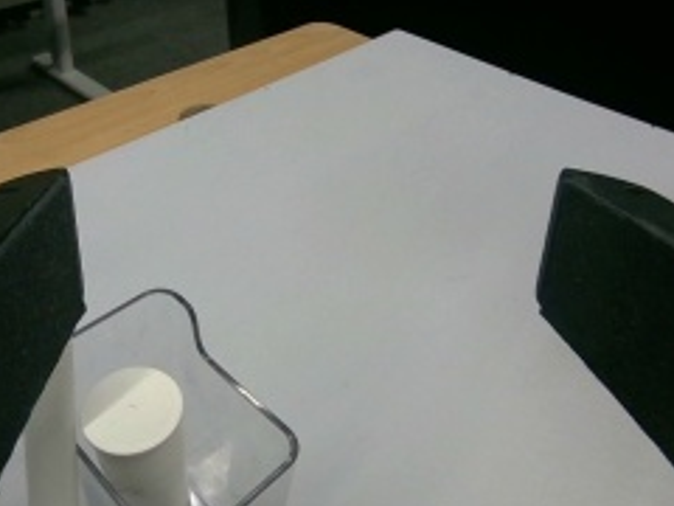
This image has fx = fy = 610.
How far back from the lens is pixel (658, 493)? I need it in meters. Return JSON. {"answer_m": 0.272}
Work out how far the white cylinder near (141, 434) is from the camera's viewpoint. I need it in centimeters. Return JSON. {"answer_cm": 16.2}
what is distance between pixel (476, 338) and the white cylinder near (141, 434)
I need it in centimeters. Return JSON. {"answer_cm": 20.1}
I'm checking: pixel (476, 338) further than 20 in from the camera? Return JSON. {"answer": false}
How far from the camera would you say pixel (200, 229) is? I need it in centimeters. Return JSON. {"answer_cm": 35.5}
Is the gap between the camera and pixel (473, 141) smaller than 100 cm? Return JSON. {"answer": true}
